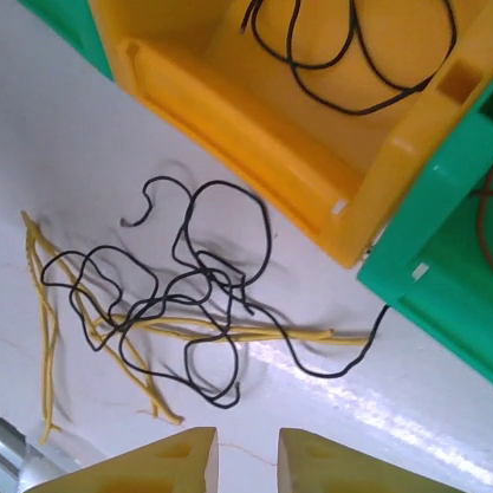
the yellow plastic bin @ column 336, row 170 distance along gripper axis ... 8.5 centimeters
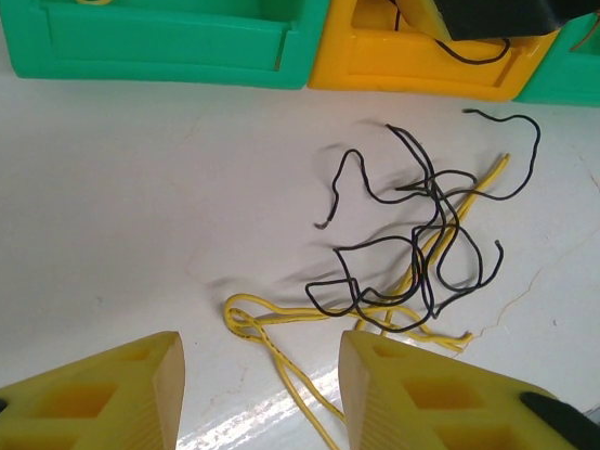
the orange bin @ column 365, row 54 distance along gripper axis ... 12.8 centimeters
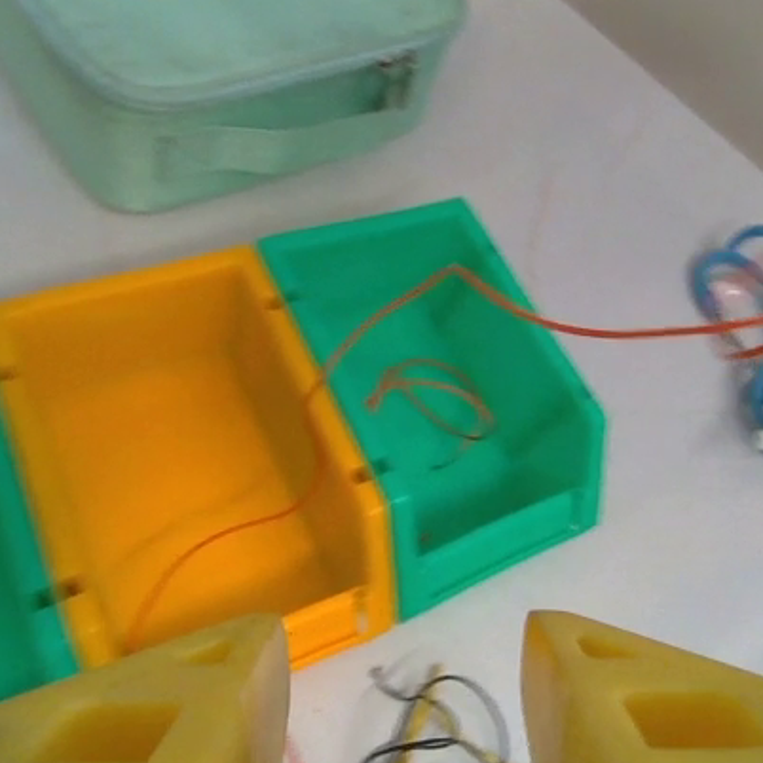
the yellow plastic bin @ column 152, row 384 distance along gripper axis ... 26.9 centimeters
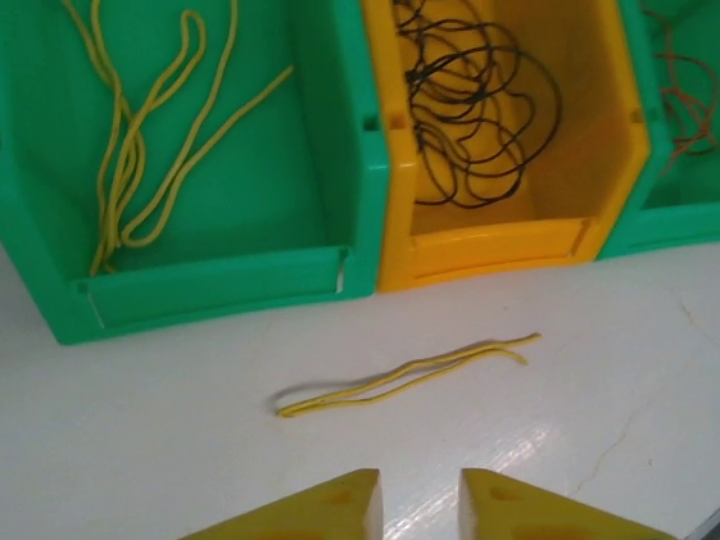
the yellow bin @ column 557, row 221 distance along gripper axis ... 16.6 centimeters
